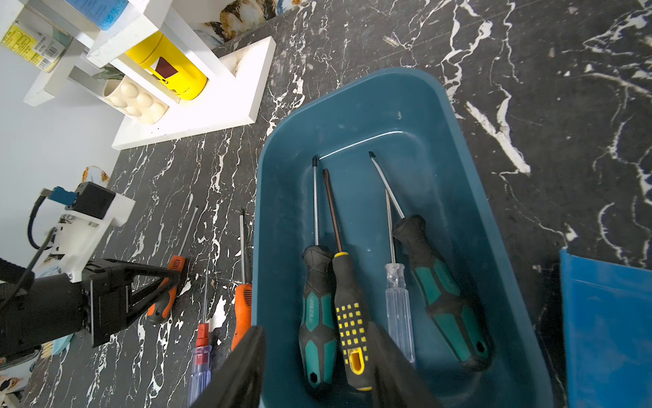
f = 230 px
Could you work out how far sideways the hand has to go to line up with the dark-handled screwdriver at pixel (351, 309)? Give it in millimeters. Just the number. Positive means right.
27
how much to nudge the hand left or right for the long screwdriver at pixel (449, 309)
Give it in millimeters. Just the number. Count right as positive.
86
Along the gripper's forward direction, how far do the fingertips have left to the dark-handled screwdriver at pixel (351, 309)? Give it in millimeters. Just the number.
66
